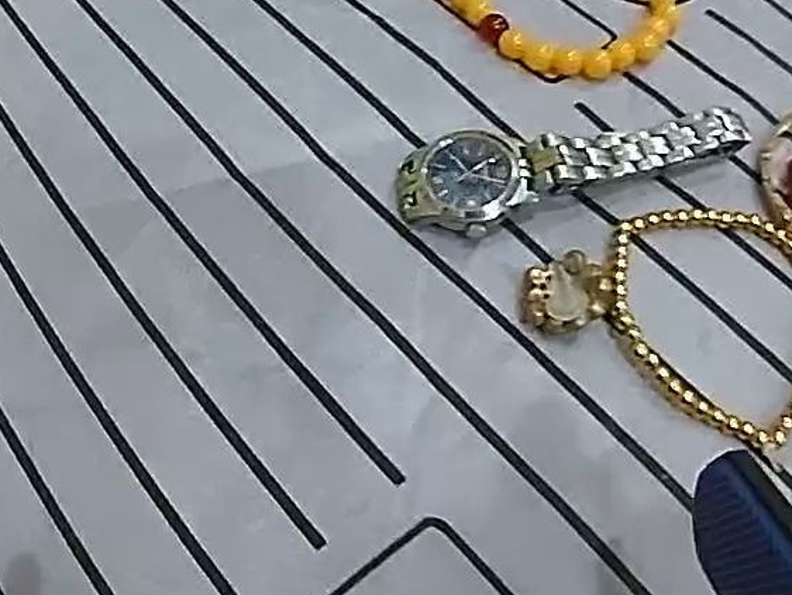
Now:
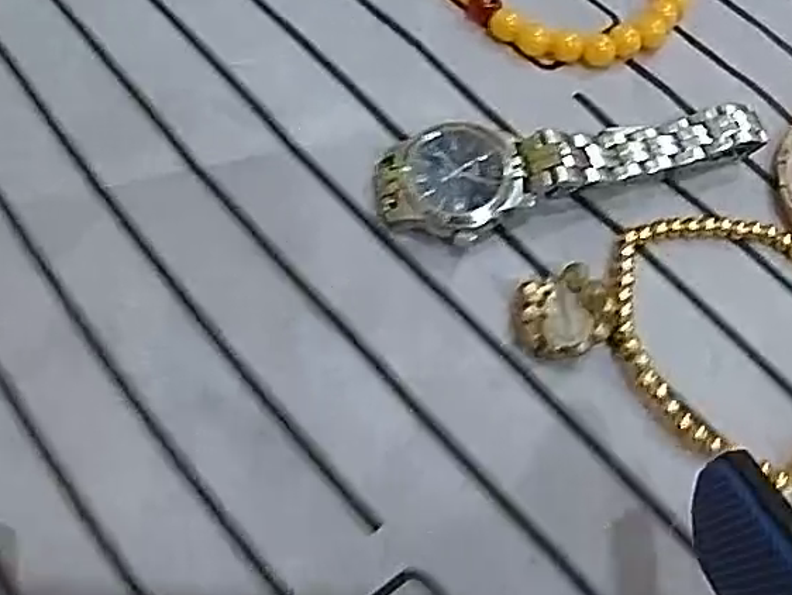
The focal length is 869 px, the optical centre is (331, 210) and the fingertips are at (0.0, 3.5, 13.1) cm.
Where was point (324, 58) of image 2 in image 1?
[350, 76]
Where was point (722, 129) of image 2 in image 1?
[708, 130]
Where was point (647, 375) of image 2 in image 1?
[640, 346]
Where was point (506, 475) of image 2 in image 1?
[514, 435]
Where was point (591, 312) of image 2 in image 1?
[587, 291]
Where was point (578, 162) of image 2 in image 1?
[578, 162]
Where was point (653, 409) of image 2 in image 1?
[646, 375]
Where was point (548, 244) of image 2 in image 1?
[551, 235]
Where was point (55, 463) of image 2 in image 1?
[116, 433]
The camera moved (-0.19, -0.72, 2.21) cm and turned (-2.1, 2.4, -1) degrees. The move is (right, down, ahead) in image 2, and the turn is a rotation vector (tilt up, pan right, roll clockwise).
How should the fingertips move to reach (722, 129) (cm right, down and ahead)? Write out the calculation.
In image 1: (708, 130)
Lens distortion: large, but it has little effect on this depth
Corrected for the turn = (708, 130) rotated by (2.1, -2.4, 1) degrees = (668, 106)
Disparity in x = 668 - 722 = -54 px
Pixels from centre = 668 - 331 = 337 px
Depth = (focal length * move right - pixels from centre * move ahead) / disparity = (869 * (-0.19) - 337 * 2.21) / (-54) = (-165.11 - 744.77) / (-54) = -909.88 / (-54) = 16.8 cm
Right of the camera: about 8.2 cm
Down from the camera: about -1.7 cm
Offset = (right, down, depth) - fingertips = (8.2, -1.7, 16.8) - (0.0, 3.5, 13.1) = (8.2, -5.2, 3.7) cm
Would the fingertips close on that exact spot? no
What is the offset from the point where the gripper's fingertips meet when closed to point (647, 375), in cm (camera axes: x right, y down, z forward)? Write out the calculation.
In image 1: (640, 346)
Lens distortion: large, but it has little effect on this depth
Corrected for the turn = (640, 346) rotated by (2.1, -2.4, 1) degrees = (596, 317)
Disparity in y = 317 - 375 = -58 px
Pixels from centre = 317 - 210 = 107 px
Depth = (focal length * move down - pixels from centre * move ahead) / disparity = (869 * (-0.72) - 107 * 2.21) / (-58) = (-625.68 - 236.47) / (-58) = -862.15 / (-58) = 14.9 cm
Right of the camera: about 5.7 cm
Down from the camera: about 3.0 cm
Offset = (right, down, depth) - fingertips = (5.7, 3.0, 14.9) - (0.0, 3.5, 13.1) = (5.7, -0.5, 1.8) cm
Would the fingertips close on that exact spot? no
